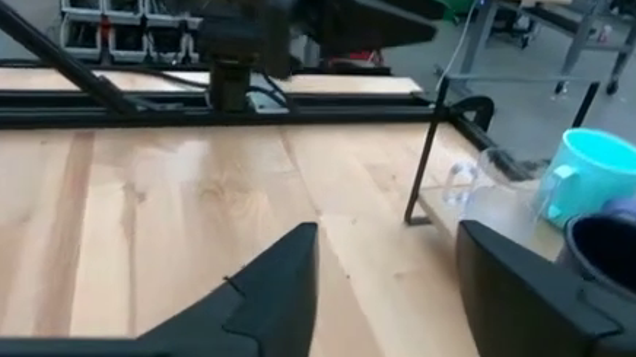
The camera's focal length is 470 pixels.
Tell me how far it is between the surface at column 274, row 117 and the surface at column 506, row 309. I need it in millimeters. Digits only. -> 616
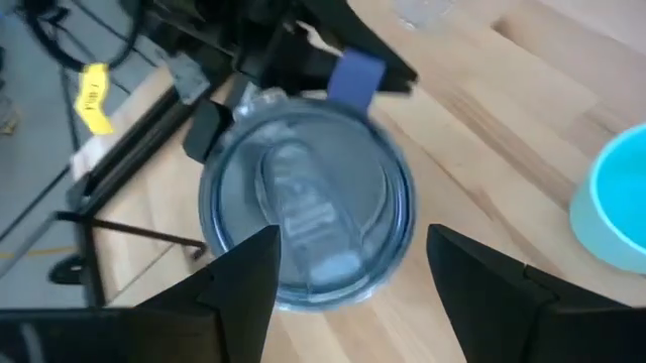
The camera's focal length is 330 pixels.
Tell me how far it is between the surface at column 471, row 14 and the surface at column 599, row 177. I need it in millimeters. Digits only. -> 234
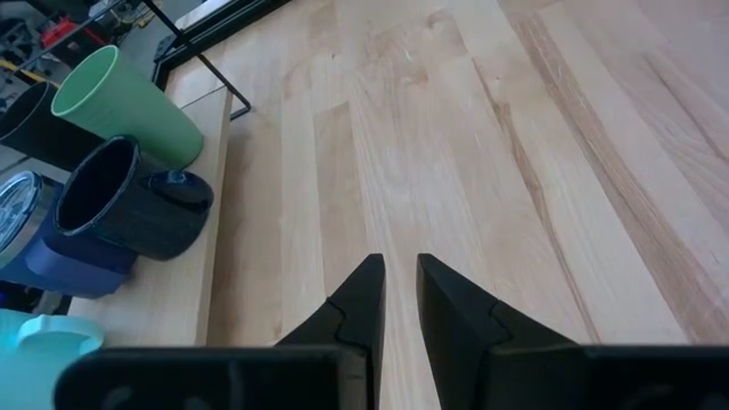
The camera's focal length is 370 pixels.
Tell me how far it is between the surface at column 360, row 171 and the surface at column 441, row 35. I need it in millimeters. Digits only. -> 183
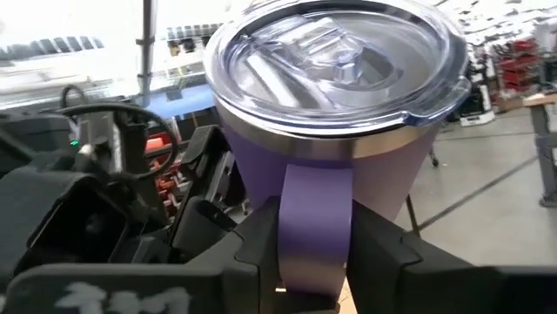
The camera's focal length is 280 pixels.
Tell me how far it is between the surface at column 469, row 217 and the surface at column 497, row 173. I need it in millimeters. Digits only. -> 1005
